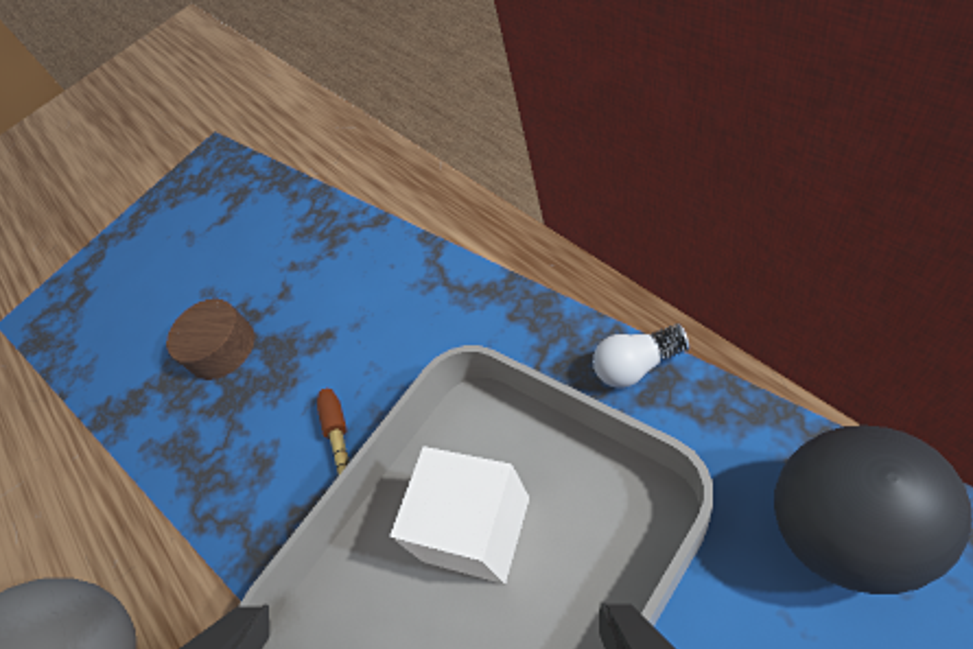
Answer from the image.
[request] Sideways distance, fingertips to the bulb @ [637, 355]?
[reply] 3.0 inches to the right
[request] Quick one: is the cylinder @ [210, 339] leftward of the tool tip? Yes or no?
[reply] yes
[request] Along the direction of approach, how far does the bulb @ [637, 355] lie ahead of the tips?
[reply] 5.6 inches
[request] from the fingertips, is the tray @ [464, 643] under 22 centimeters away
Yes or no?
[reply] yes
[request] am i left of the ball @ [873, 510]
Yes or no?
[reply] yes
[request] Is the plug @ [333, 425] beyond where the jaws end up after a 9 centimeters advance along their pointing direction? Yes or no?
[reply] yes
